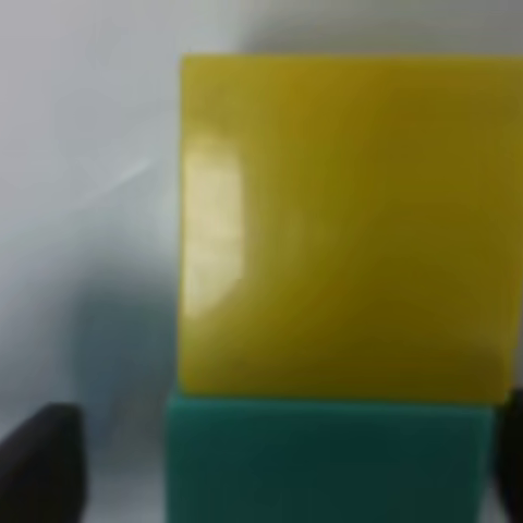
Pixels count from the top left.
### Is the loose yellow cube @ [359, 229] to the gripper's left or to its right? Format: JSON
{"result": "right"}

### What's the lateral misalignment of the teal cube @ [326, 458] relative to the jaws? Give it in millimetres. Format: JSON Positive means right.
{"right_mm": 6}

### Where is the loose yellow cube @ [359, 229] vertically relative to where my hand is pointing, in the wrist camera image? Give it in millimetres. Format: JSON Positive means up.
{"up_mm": 43}

